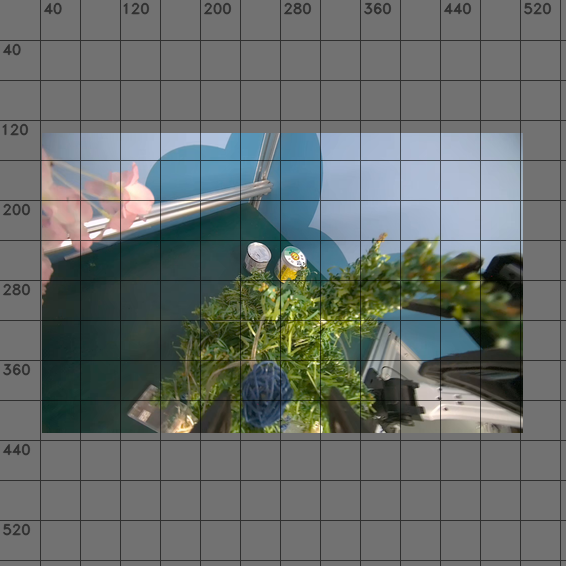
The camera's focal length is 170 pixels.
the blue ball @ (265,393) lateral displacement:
Left 0.3 in
